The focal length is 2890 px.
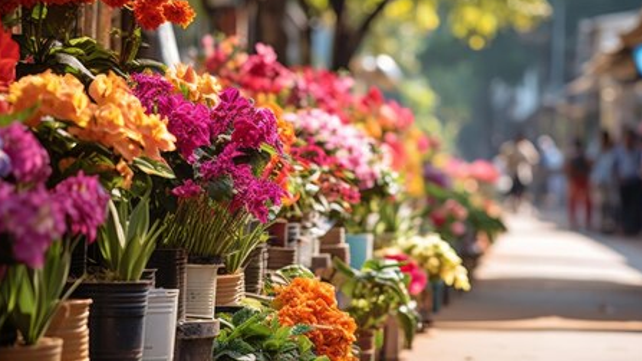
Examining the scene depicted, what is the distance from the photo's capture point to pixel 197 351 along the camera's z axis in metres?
10.1

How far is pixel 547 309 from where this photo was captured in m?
26.1

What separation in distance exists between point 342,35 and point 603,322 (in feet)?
59.6

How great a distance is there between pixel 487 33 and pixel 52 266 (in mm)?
51934

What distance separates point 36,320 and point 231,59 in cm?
1351

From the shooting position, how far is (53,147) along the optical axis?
8.50 metres

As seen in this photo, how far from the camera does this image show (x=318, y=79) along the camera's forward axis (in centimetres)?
2148

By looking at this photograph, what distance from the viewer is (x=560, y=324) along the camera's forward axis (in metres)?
23.5

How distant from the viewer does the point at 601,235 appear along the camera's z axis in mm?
56172

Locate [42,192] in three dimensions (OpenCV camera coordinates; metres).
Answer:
(-0.67, 0.03, 6.94)

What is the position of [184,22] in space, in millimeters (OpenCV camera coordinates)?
(-502, -582, 10644)

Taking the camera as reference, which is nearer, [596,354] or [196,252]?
[196,252]

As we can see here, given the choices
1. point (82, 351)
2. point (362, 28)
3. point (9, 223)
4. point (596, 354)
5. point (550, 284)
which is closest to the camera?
point (9, 223)

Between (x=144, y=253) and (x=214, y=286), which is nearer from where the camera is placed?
(x=144, y=253)

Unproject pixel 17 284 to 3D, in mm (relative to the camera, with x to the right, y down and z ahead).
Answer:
(-794, 271, 7584)

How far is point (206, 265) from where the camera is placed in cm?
1069

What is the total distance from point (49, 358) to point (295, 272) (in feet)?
19.4

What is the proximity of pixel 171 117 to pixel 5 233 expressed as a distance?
314cm

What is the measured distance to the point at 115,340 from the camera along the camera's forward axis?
28.7ft

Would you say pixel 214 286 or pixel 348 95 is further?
pixel 348 95

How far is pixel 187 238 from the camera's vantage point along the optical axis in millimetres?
10736

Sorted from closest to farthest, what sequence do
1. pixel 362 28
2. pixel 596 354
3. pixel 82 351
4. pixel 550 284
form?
pixel 82 351
pixel 596 354
pixel 550 284
pixel 362 28

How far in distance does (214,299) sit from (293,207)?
147 inches
